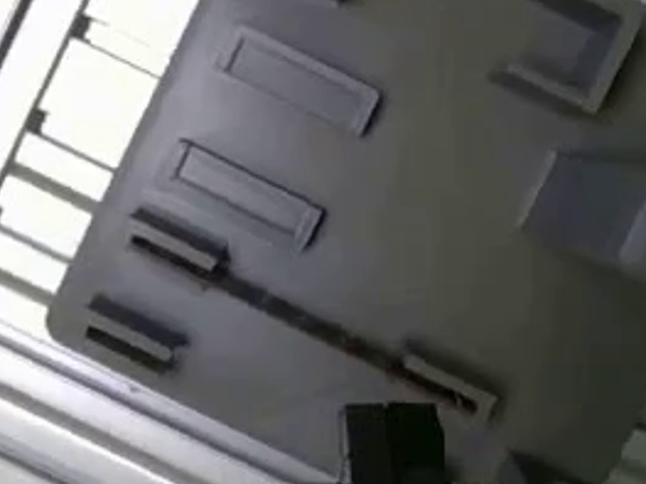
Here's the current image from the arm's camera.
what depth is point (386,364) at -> 0.364 m
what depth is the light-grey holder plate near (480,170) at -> 0.358 m
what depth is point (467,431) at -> 0.370 m
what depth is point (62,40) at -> 0.359 m
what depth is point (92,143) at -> 0.366 m
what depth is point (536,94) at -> 0.335 m
